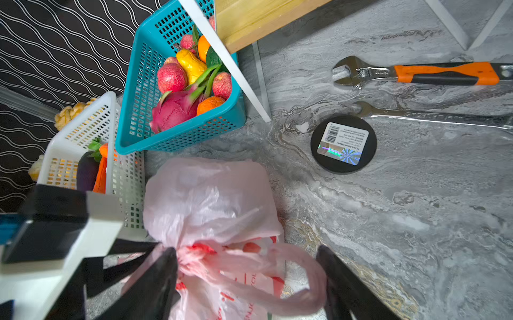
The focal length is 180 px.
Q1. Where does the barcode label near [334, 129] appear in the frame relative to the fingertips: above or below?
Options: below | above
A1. above

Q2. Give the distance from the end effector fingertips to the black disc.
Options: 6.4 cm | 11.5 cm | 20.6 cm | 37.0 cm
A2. 20.6 cm

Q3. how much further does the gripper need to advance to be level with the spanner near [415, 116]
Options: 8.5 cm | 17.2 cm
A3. 17.2 cm

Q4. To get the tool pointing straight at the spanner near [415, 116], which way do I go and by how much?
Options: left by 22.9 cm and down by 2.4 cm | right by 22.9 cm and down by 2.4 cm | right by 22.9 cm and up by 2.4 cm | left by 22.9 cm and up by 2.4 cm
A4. right by 22.9 cm and up by 2.4 cm

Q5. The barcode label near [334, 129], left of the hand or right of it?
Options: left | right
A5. right

